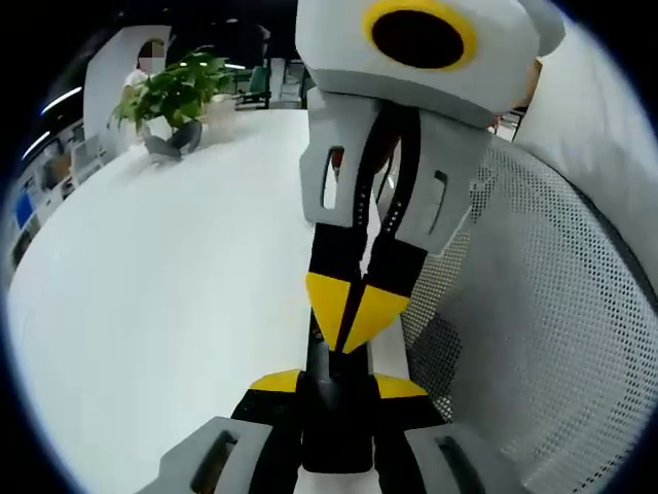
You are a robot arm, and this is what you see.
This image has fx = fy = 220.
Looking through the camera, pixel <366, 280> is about 4 in away.
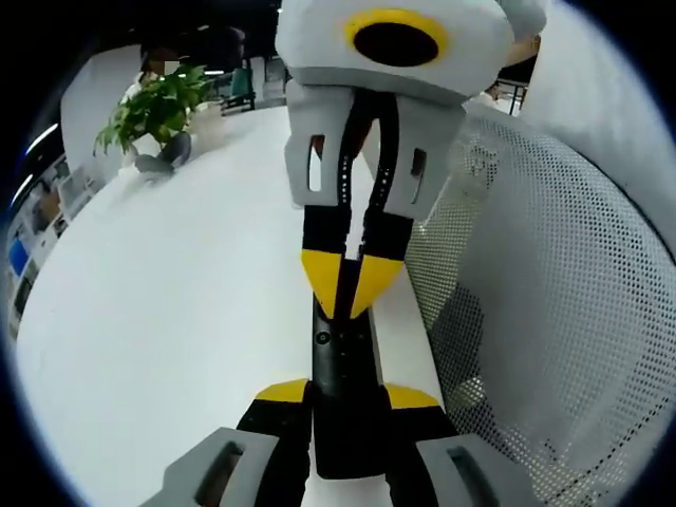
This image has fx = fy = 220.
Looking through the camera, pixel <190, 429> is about 4 in away.
